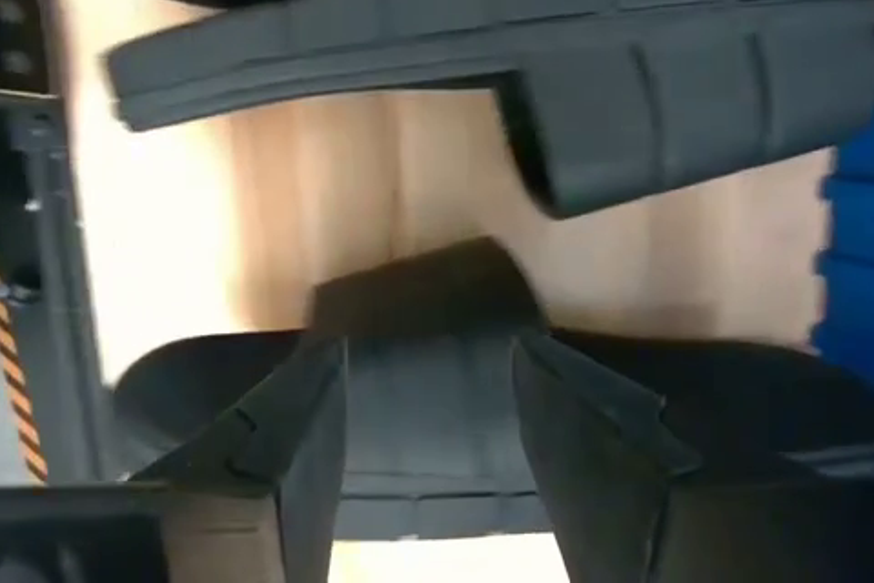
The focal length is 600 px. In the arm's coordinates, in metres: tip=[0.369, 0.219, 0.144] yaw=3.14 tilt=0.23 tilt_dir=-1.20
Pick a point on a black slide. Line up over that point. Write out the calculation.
Black slide: pixel (426, 381)
Going straight down, the gripper lands at: (441, 266)
Offset right in the picture: about -0.004 m
Offset up in the picture: about -0.025 m
Picture right, in the arm's axes = (cos(yaw), sin(yaw)) = (cos(3.14), sin(3.14)) = (-1.000, 0.002)
Picture up, in the arm's axes = (-sin(yaw), cos(yaw)) = (-0.002, -1.000)
Move = offset right * picture right + offset up * picture up = -0.004 * (-1.000, 0.002) + (-0.025) * (-0.002, -1.000) = (0.004, 0.025) m
Target = tip + move = (0.369, 0.219) + (0.004, 0.025) = (0.373, 0.244) m
Length of the move = sqrt(0.004^2 + 0.025^2) = 0.025 m
Already lined up (within 0.02 m)? 0.025 >= 0.02, so no
